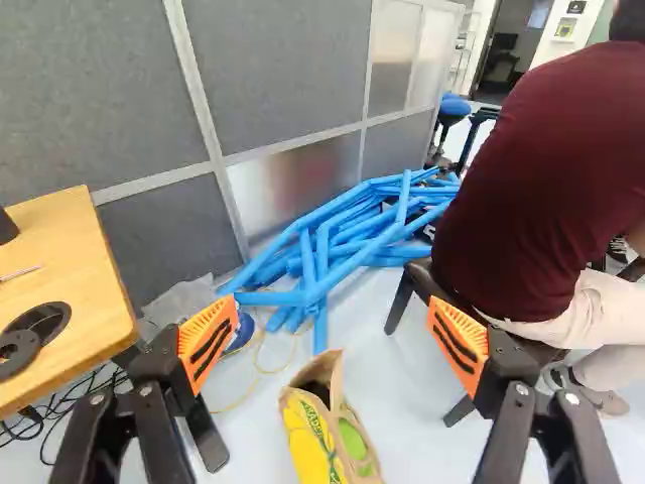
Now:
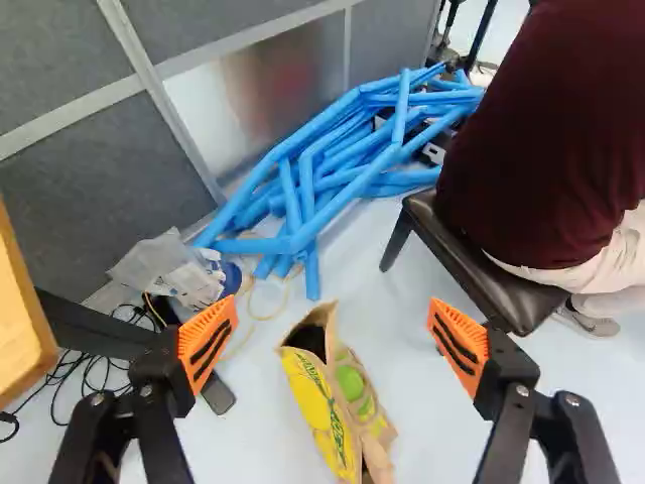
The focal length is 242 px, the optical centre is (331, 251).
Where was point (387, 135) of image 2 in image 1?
[392, 216]
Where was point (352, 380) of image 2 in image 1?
[354, 441]
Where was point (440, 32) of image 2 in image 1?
[435, 145]
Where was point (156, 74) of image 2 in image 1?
[223, 162]
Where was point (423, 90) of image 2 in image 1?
[422, 185]
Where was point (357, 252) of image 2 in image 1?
[363, 314]
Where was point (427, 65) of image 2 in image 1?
[425, 167]
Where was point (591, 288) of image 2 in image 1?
[570, 343]
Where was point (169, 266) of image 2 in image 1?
[196, 308]
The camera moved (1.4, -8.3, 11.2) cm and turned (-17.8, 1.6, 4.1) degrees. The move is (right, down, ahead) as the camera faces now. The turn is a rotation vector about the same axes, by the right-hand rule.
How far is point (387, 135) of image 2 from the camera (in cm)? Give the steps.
Same point in image 1: (392, 216)
Lens distortion: small
With the camera's turn undone = (392, 216) rotated by (17.8, -1.6, -4.1) degrees = (385, 129)
Shift in y = 129 − 135 = -6 px, too small to triangulate
Depth by eye ≈ 123.6 cm
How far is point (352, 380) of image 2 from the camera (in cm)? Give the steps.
Same point in image 1: (354, 441)
Lens distortion: small
With the camera's turn undone = (354, 441) rotated by (17.8, -1.6, -4.1) degrees = (353, 339)
Shift in y = 339 − 380 = -41 px
Pixels from centre = 339 − 251 = 88 px
Depth = (focal length × move down − pixels from centre × move ahead) ÷ shift = (242 × (-8.3) − 88 × 11.2) ÷ (-41) = (-2008.6 − 985.6) ÷ (-41) = -2994.2 ÷ (-41) = 73.0 cm
